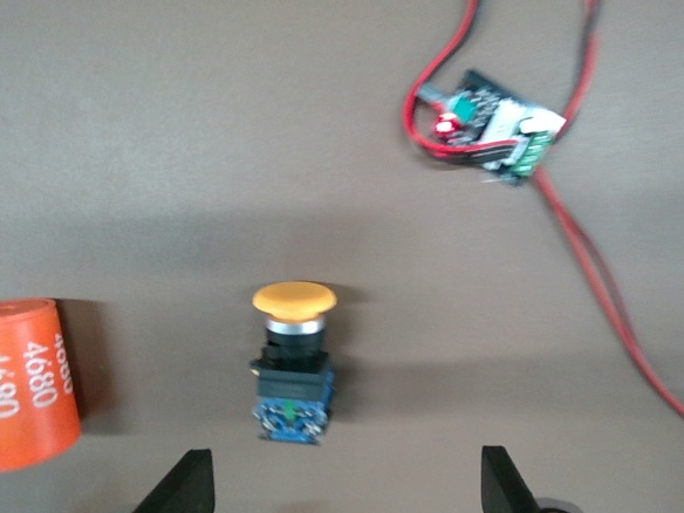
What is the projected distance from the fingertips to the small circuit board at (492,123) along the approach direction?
5.3cm
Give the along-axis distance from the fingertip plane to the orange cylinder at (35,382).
6.6cm
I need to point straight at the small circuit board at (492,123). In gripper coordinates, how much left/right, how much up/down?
6.2cm right; 13.2cm up
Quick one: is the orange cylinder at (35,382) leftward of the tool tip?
yes
